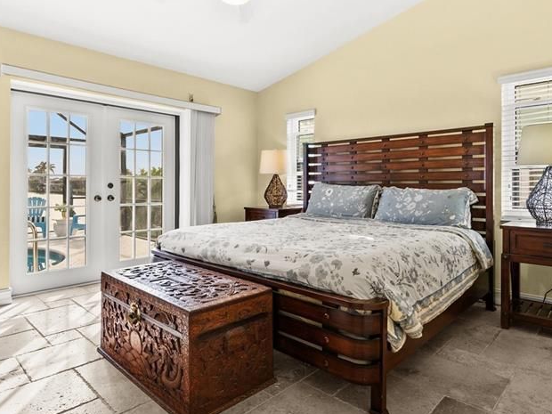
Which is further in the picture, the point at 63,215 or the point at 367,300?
the point at 63,215

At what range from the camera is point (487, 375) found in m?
2.32

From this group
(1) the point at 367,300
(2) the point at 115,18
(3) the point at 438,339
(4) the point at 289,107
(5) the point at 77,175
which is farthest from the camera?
(4) the point at 289,107

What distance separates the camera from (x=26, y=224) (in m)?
3.86

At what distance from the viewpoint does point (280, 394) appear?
83.0 inches

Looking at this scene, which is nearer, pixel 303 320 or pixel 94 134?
pixel 303 320

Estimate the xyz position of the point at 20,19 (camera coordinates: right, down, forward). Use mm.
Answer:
(-2209, -1628, 3322)

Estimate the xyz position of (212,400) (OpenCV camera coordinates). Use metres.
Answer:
(-0.30, 0.92, 1.93)

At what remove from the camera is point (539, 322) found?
9.46ft

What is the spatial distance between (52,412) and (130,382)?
396 millimetres

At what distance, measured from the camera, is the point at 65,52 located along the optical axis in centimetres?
376

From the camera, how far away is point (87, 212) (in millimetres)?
4269

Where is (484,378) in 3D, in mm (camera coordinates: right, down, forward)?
(1170, 960, 2281)

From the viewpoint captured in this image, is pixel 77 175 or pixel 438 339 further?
pixel 77 175

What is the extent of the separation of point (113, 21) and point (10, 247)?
7.57ft

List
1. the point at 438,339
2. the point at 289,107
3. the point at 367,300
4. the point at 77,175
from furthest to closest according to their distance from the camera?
the point at 289,107 > the point at 77,175 > the point at 438,339 > the point at 367,300

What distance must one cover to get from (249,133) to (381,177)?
7.18ft

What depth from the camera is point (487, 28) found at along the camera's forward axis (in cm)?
356

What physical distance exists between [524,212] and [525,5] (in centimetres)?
178

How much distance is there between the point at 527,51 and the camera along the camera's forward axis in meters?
3.35

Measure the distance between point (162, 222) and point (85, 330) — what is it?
2.08 meters

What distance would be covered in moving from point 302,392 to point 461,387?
858 mm

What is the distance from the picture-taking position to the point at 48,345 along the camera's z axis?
2.73 metres
